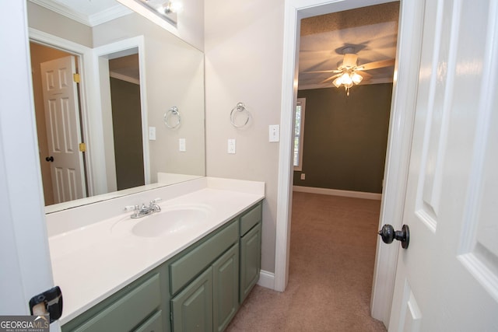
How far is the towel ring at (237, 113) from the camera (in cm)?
173.6
